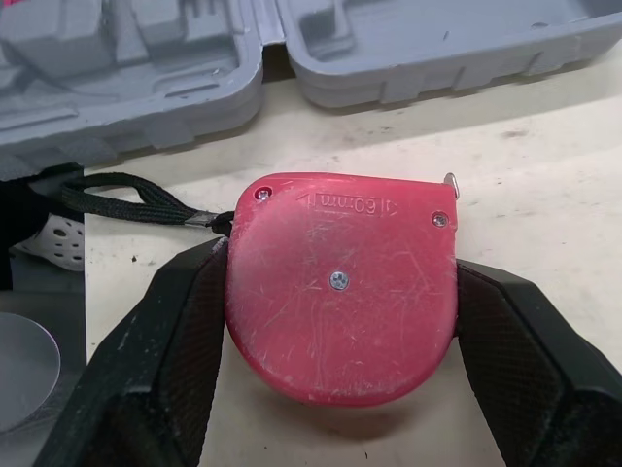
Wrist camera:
viewer distance to point (228, 316): 3.5in
farther one between point (600, 50) and point (312, 377): point (600, 50)
Euclidean distance point (115, 100) to point (259, 319): 3.8in
point (496, 193) depth value: 4.8in
